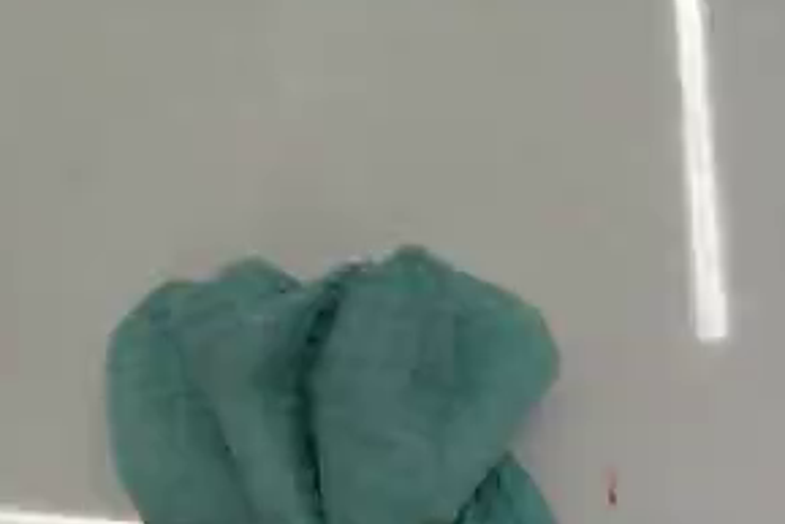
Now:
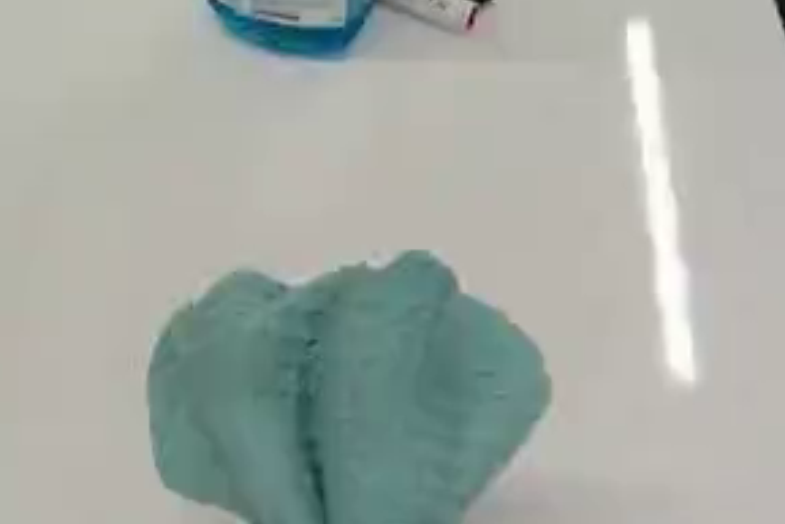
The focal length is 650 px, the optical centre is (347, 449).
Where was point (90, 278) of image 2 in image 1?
[35, 178]
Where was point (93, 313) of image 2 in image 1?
[38, 230]
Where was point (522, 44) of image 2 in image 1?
out of view
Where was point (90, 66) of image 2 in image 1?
out of view
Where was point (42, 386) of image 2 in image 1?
out of view
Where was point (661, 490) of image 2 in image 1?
out of view
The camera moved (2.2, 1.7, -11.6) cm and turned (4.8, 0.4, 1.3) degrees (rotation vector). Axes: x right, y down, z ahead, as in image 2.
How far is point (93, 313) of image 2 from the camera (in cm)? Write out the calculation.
In image 1: (38, 230)
Lens distortion: small
With the camera's turn undone = (38, 230) rotated by (-4.8, -0.4, -1.3) degrees = (36, 295)
Shift in x = 36 - 93 = -57 px
Pixels from centre = 36 - 347 = -311 px
Depth = (focal length × move right - pixels from centre × move ahead) / shift = (650 × 2.2 - (-311) × (-11.6)) / (-57) = (1430 - 3607.6) / (-57) = -2177.6 / (-57) = 38.2 cm
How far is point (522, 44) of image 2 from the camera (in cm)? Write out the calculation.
In image 1: out of view, so can't triangulate
Depth by eye ≈ 45.2 cm
